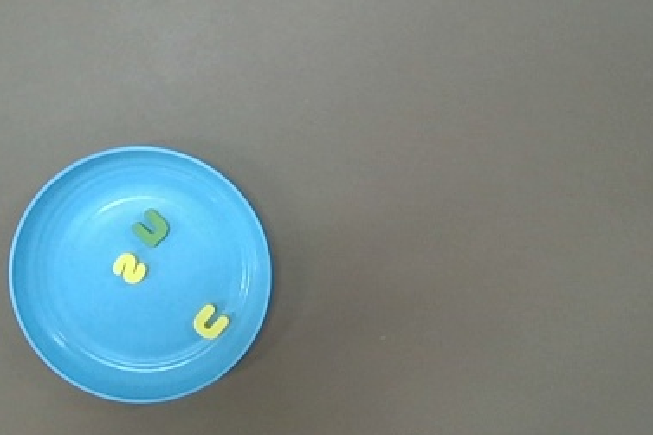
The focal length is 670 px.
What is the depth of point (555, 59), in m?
0.530
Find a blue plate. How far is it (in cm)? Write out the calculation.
Position in the image: (111, 335)
Opposite edges: (48, 183), (232, 367)
Span in pixels = √((232 - 48)² + (367 - 183)²) = 260 px
Actual span ≈ 19.7 cm
Distance = focal length · actual span / span in pixels = 670 · 19.7 / 260 = 50.8 cm
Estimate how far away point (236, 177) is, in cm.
52.6
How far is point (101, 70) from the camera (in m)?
0.513
